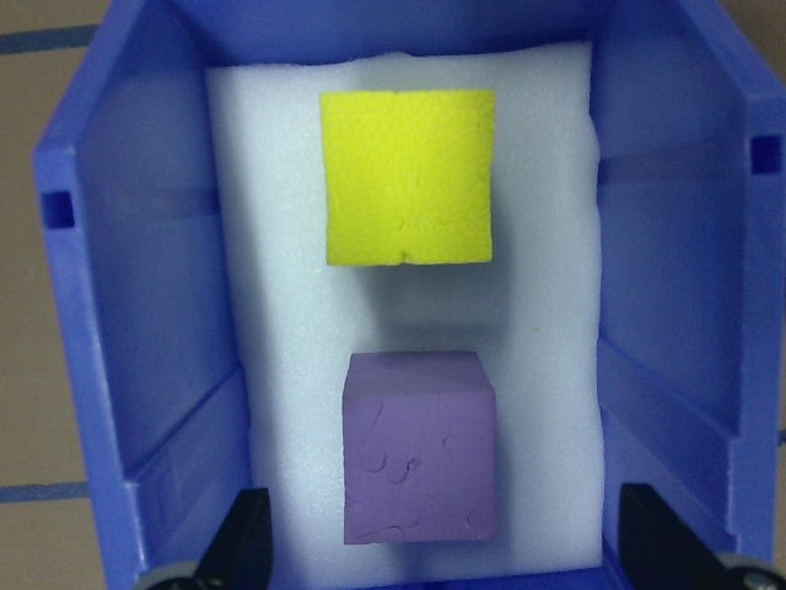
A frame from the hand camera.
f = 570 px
the yellow block at pixel 408,154_width = 5.6cm.
the blue bin at pixel 689,107 z distance from camera = 17.7cm.
